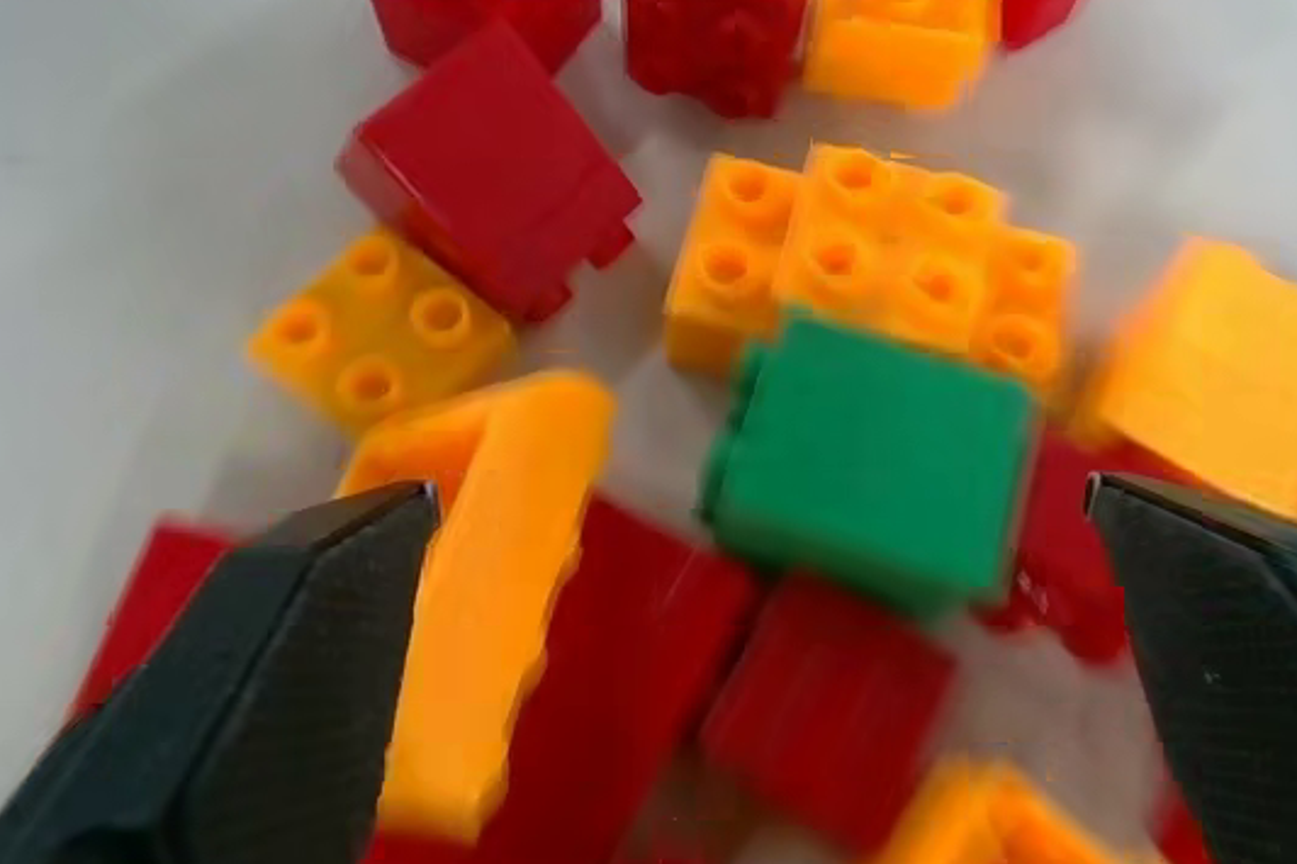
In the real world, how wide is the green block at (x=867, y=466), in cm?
around 4.1 centimetres
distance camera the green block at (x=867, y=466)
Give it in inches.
around 5.1 inches
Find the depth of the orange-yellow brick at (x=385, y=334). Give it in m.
around 0.153 metres
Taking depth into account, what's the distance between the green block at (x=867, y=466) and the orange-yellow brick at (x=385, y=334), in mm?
around 79 millimetres
